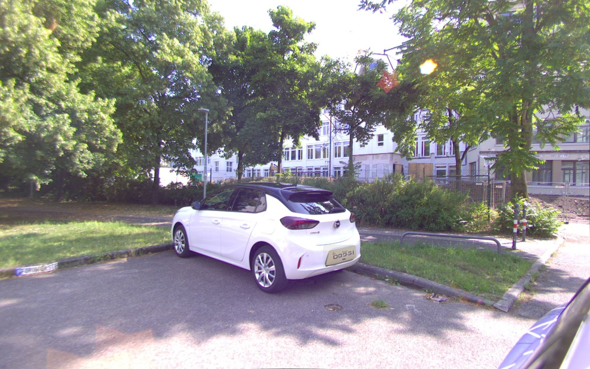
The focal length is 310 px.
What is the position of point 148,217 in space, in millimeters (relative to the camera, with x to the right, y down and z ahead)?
(-6024, 1470, 12870)

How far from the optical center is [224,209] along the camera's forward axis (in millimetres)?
4782

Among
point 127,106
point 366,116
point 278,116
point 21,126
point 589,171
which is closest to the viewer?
point 21,126

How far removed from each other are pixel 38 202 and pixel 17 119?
15173mm

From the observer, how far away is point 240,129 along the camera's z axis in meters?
14.0

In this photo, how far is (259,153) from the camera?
13.5m

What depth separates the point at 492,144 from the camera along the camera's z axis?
3286 centimetres

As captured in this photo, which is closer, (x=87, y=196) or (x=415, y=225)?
(x=415, y=225)

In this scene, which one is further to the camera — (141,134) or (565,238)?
(141,134)

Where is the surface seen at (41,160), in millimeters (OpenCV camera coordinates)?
(-7193, -567, 8787)

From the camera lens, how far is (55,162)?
9.50 metres

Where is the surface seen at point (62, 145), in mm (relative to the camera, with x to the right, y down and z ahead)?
(-6974, -1036, 9304)

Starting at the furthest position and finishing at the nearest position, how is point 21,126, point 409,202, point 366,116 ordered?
point 366,116
point 409,202
point 21,126

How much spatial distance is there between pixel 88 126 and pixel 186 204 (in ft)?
22.3

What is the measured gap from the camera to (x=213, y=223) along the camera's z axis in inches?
183

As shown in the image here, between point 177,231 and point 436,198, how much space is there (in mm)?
8647

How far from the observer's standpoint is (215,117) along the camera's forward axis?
15361mm

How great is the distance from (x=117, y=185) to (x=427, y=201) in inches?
719

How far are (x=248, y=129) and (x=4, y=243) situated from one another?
9012mm

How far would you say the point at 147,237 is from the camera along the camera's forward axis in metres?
7.64

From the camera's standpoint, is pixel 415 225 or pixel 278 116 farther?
pixel 278 116

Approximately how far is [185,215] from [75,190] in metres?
20.8

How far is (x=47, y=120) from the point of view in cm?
831
